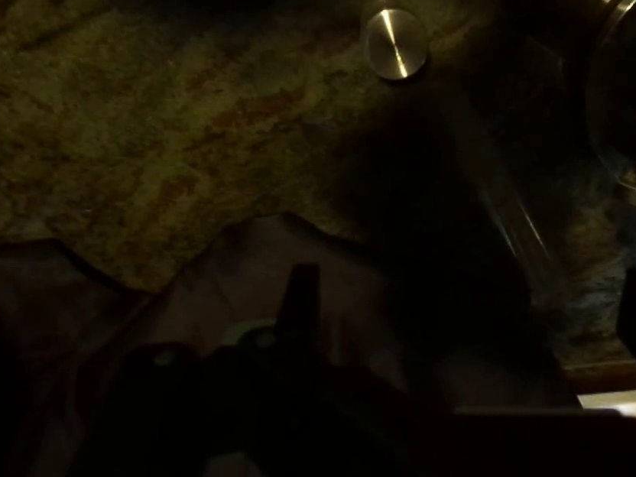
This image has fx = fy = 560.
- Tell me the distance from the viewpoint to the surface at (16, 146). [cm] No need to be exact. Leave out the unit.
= 51
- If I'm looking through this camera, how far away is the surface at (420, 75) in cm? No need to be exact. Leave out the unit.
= 45
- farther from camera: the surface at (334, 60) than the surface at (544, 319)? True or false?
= false
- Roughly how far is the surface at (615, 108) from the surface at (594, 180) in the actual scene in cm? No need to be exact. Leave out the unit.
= 8
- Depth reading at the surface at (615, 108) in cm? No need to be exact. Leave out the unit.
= 43
